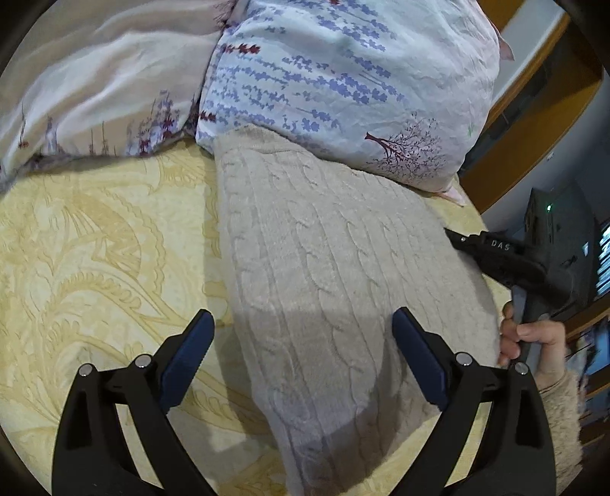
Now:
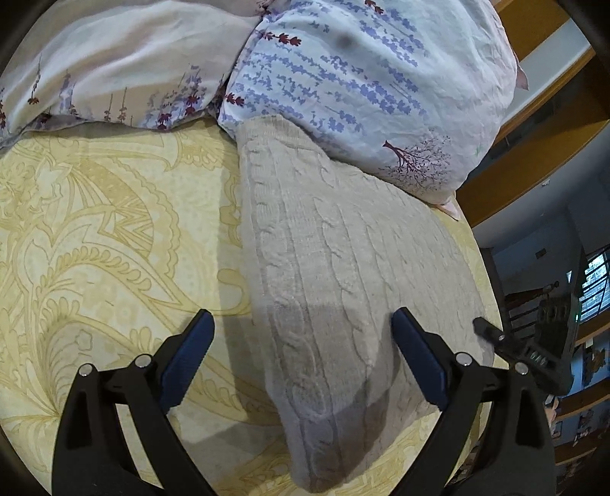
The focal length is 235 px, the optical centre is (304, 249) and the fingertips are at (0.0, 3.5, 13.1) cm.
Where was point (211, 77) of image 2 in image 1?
[182, 98]
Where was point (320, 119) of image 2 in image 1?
[293, 121]
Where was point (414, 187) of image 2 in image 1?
[409, 177]
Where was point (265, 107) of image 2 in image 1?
[236, 119]
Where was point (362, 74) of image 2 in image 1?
[329, 68]
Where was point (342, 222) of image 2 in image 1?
[318, 221]
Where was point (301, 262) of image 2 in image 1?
[274, 265]
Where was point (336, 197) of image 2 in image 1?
[315, 197]
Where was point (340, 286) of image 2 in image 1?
[317, 286]
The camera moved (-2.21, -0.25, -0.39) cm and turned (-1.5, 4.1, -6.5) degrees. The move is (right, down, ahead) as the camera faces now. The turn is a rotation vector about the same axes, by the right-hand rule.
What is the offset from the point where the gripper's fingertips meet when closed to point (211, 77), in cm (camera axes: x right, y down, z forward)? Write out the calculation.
Match in image 1: (182, 98)
Lens distortion: too large to triangulate
Estimated depth ≈ 14.1 cm
Right of the camera ≈ -7.5 cm
Down from the camera ≈ -13.8 cm
Offset = (right, down, depth) - fingertips = (-7.5, -13.8, 14.1) - (0.0, 3.5, 13.1) = (-7.5, -17.3, 1.0) cm
If I closed now, would that point be between the fingertips? no
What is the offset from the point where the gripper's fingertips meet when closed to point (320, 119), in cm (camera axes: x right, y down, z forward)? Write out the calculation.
Match in image 1: (293, 121)
Lens distortion: too large to triangulate
Estimated depth ≈ 17.3 cm
Right of the camera ≈ 1.4 cm
Down from the camera ≈ -10.7 cm
Offset = (right, down, depth) - fingertips = (1.4, -10.7, 17.3) - (0.0, 3.5, 13.1) = (1.4, -14.2, 4.2) cm
If I closed now, would that point be between the fingertips? no
